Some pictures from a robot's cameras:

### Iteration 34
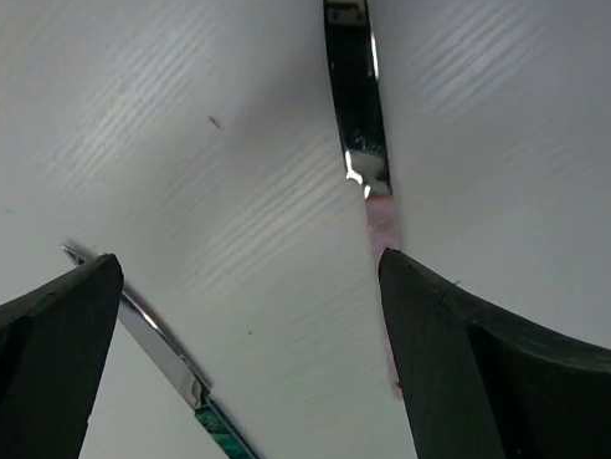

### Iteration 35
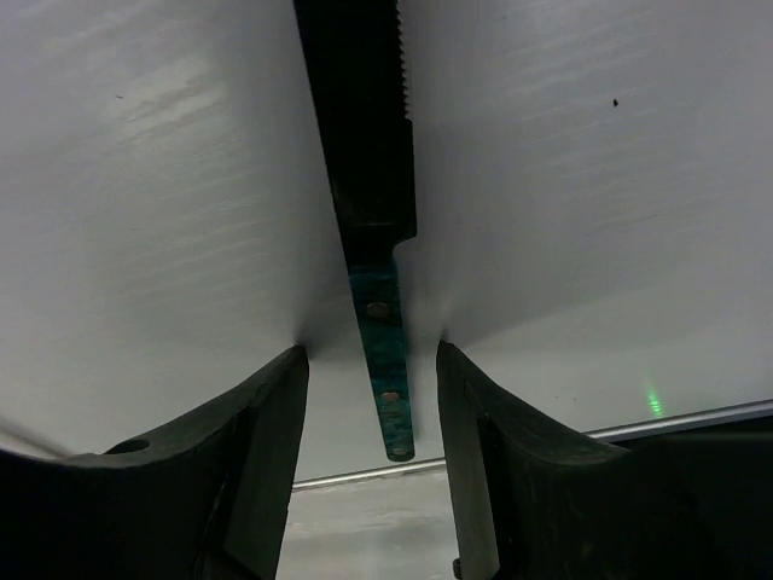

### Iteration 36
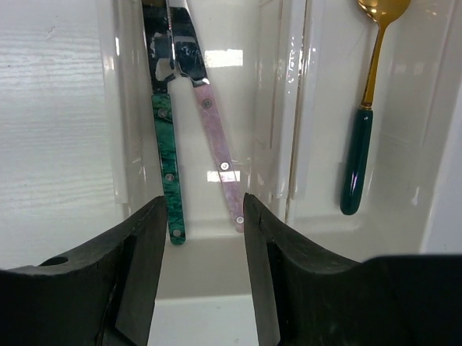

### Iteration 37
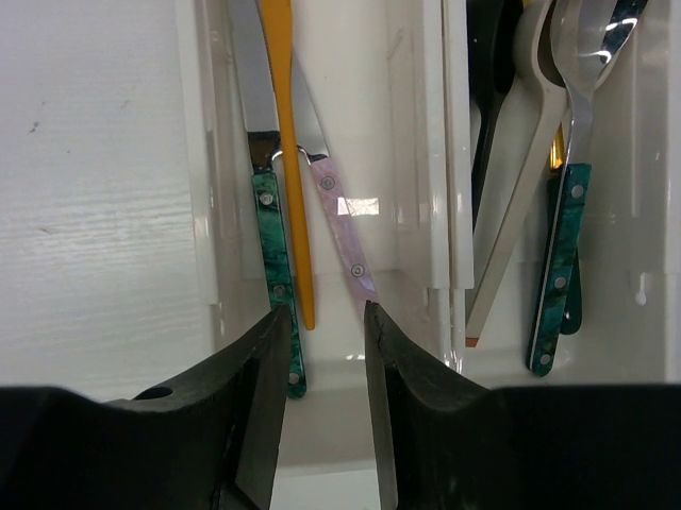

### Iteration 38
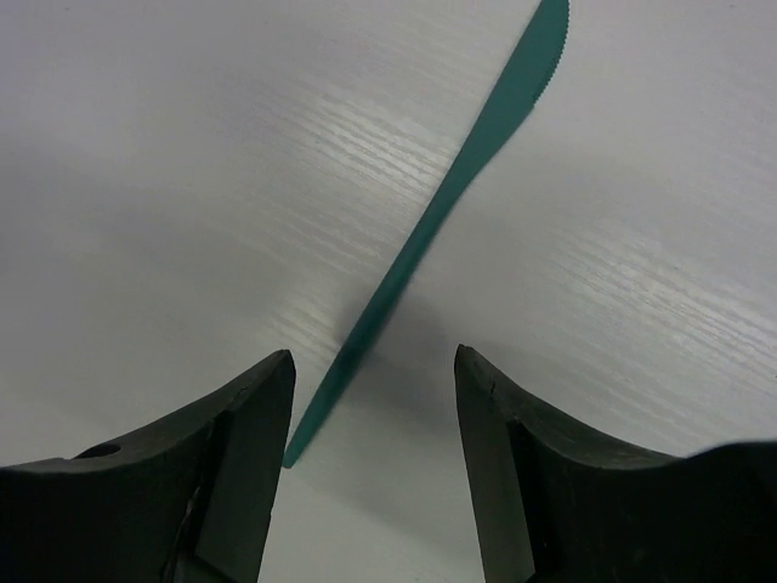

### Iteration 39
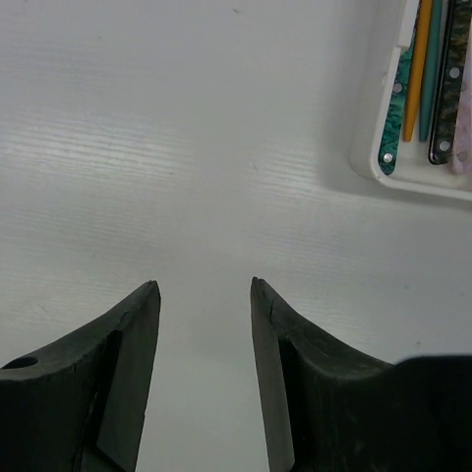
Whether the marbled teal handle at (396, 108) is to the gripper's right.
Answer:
Yes.
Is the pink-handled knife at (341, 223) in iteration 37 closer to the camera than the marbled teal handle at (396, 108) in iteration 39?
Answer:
Yes.
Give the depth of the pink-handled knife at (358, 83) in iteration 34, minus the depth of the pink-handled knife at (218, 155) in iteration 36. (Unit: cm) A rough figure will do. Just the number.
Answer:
-4
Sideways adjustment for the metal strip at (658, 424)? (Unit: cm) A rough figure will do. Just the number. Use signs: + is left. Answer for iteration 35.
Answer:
-13
